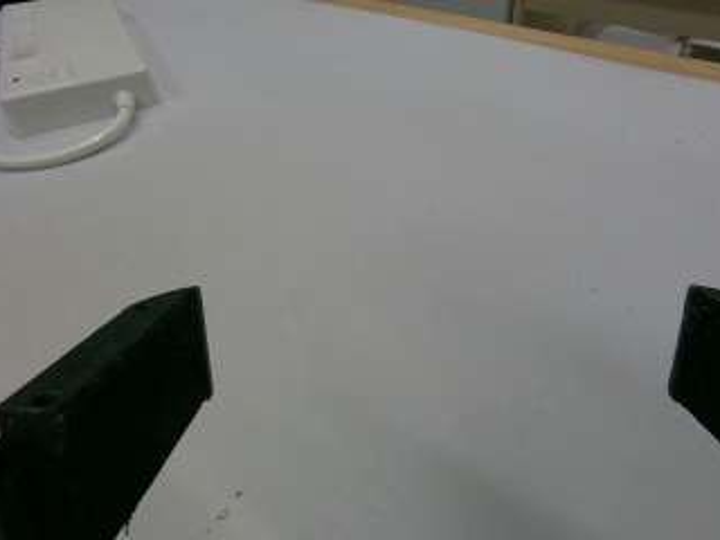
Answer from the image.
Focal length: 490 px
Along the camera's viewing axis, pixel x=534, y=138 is twenty-seven centimetres out.
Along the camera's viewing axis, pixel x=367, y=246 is twenty-two centimetres out.
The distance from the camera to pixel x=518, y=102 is thirty-one centimetres.
